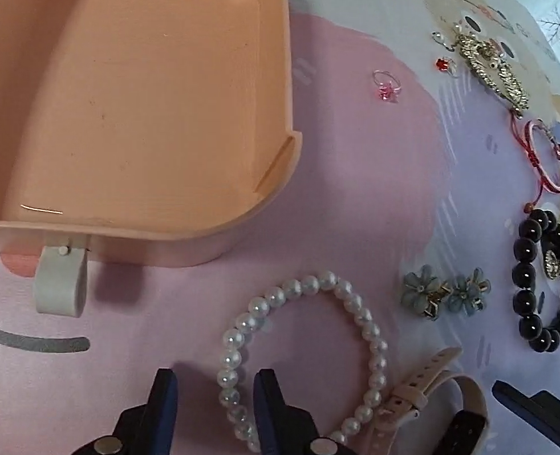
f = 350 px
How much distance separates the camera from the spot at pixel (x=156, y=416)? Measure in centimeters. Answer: Its depth is about 7.9 centimeters.
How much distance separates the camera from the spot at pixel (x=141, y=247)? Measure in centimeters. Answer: Its depth is about 9.2 centimeters.
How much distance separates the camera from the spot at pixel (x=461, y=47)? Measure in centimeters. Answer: Its depth is about 21.9 centimeters.
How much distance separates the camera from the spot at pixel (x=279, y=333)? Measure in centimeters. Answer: Its depth is about 13.1 centimeters.
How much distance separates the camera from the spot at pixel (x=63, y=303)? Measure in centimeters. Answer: Its depth is about 8.6 centimeters.
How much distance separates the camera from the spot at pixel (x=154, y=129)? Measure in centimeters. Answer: Its depth is about 13.5 centimeters.
